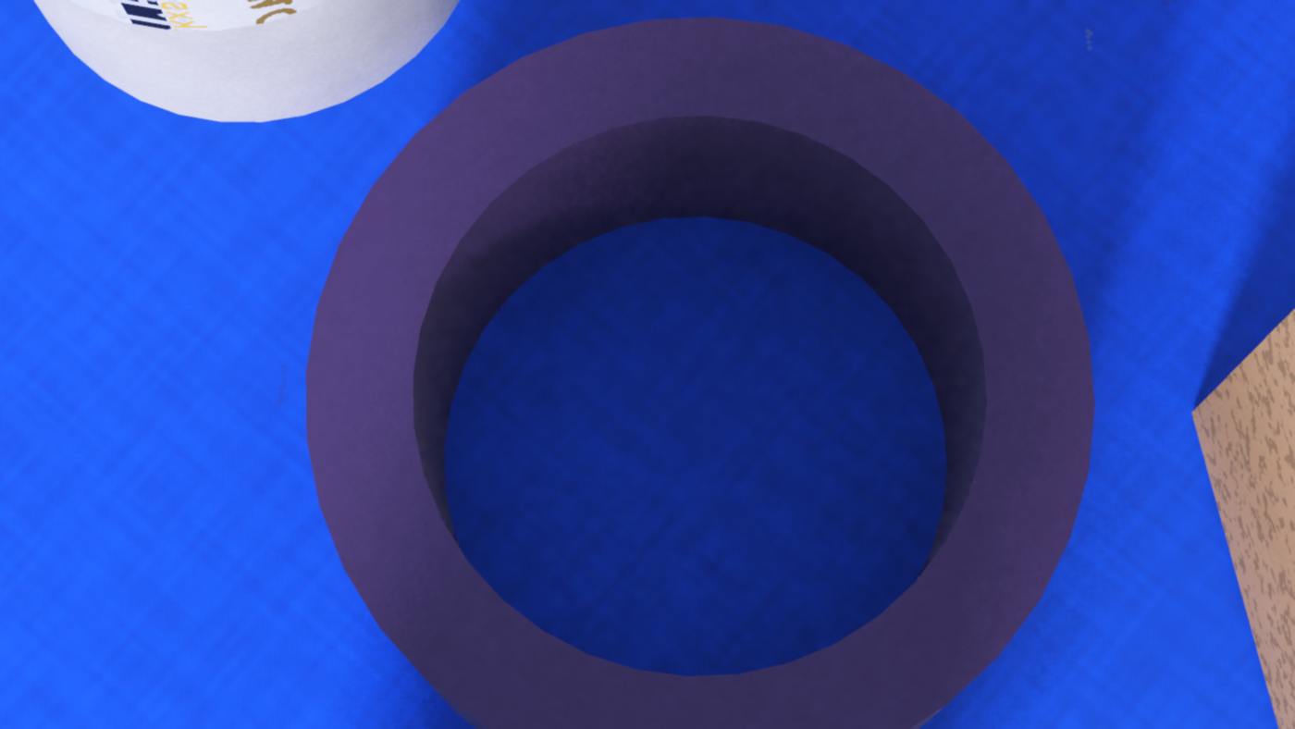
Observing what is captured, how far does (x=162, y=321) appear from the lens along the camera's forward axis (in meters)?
0.380

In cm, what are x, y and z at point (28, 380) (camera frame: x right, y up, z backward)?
(-9.4, -0.2, -37.8)

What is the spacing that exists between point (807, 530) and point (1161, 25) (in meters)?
0.098

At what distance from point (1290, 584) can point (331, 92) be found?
6.32 inches

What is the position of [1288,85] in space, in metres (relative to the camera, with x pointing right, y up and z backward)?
(0.100, 0.044, -0.387)

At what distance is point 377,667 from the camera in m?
0.367

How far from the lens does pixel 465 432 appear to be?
1.232ft

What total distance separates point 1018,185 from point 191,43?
4.68 inches

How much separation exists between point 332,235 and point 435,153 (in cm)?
5.2

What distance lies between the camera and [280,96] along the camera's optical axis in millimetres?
378

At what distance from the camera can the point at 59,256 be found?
382 millimetres

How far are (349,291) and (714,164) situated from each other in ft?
0.194

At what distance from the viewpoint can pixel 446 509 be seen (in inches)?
14.31

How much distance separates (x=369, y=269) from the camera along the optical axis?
33.2 centimetres

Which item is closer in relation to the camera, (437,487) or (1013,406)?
(1013,406)

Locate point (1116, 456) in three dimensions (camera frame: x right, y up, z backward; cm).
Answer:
(7.1, -1.4, -37.4)

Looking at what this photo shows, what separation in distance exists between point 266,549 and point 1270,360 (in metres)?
0.149

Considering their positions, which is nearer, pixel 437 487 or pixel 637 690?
pixel 637 690

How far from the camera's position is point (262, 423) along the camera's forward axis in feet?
1.234

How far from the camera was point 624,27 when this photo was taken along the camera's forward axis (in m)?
0.339

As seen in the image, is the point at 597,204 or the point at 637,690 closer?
the point at 637,690
